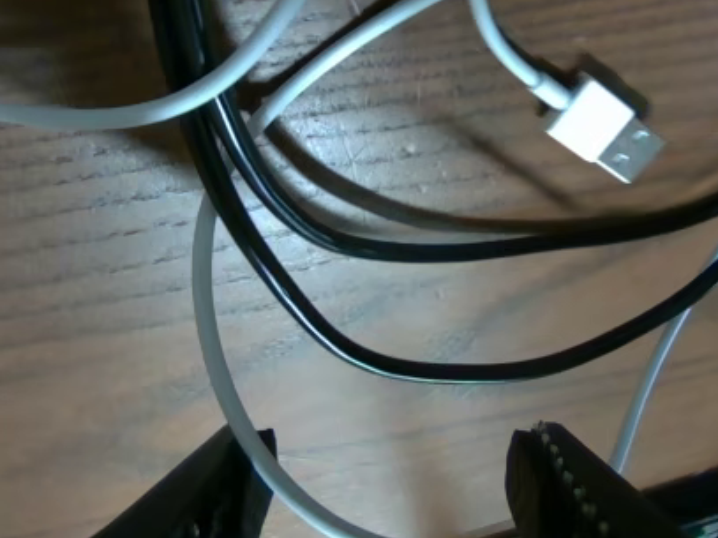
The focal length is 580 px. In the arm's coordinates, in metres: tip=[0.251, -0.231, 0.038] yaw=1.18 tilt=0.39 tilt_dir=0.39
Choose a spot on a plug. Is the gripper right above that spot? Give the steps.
Plug: at (597, 127)
Where the gripper would land: (331, 260)
Offset right in the image ≈ 0.057 m
Offset up in the image ≈ 0.029 m
Image right, in the arm's axes = (cos(yaw), sin(yaw)) = (cos(1.18), sin(1.18)) = (0.381, 0.925)
Image up, in the arm's axes = (-sin(yaw), cos(yaw)) = (-0.925, 0.381)
Move = offset right × image right + offset up × image up = 0.057 × (0.381, 0.925) + 0.029 × (-0.925, 0.381) = (-0.005, 0.064) m
New position = tip + move = (0.251, -0.231) + (-0.005, 0.064) = (0.246, -0.167) m
Length of the move = √((-0.005)² + 0.064²) = 0.064 m
Lined up (within 0.02 m)? 0.064 ≥ 0.02, so no
